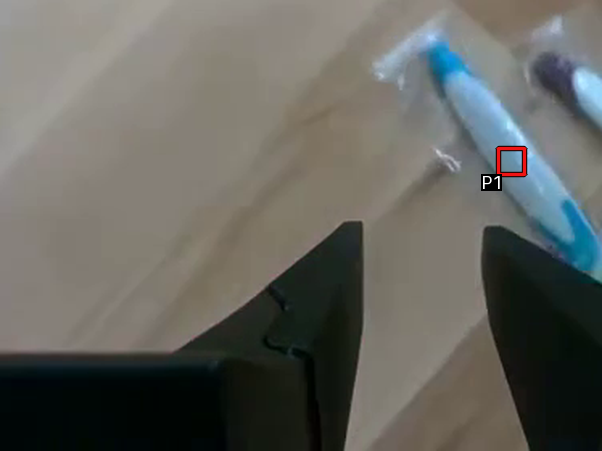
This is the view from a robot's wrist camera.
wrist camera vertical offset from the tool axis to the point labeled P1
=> 0.1 cm up
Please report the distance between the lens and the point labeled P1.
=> approx. 16.3 cm
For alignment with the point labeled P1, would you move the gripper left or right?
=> right
